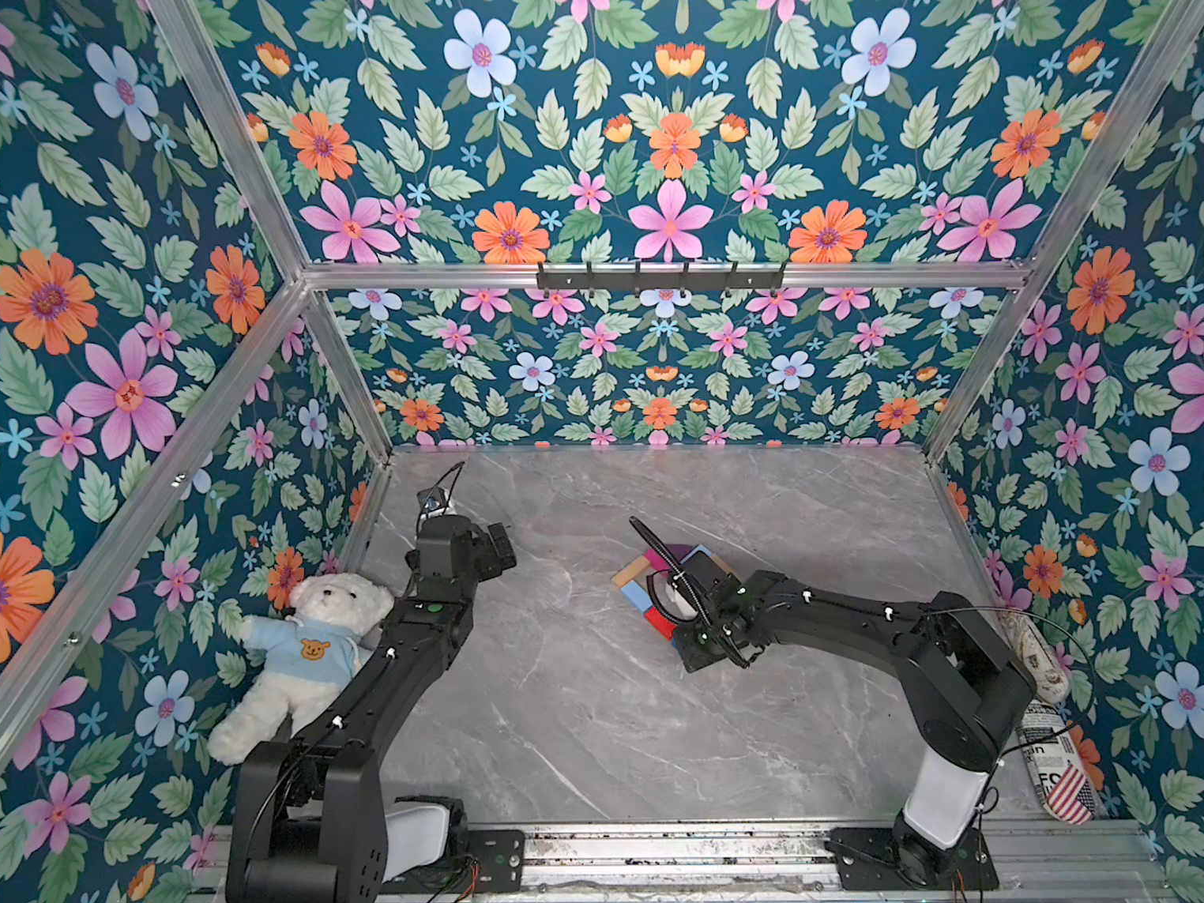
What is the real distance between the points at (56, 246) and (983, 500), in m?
1.38
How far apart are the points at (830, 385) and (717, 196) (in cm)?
45.5
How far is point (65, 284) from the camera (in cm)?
58.5
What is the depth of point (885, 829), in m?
0.77
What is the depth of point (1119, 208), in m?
0.80
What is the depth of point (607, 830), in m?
0.79
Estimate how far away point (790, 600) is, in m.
0.62
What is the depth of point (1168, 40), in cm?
70.0
